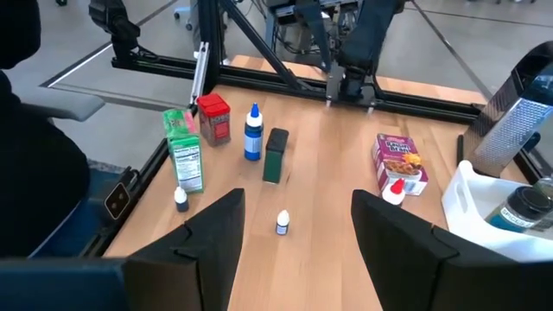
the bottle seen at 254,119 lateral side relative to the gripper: left
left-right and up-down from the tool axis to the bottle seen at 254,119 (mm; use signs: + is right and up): (-48, -60)
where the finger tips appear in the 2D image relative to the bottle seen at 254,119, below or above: below
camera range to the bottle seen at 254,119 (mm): 487
